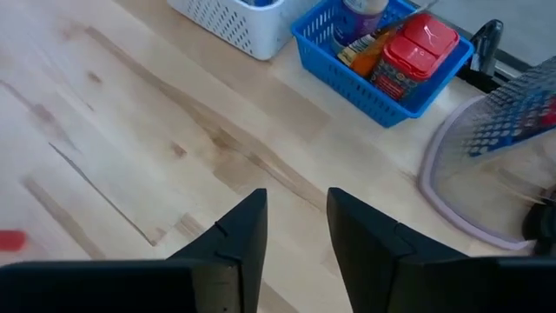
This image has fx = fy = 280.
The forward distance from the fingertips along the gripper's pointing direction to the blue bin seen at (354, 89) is 20 cm.
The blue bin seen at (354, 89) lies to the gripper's right.
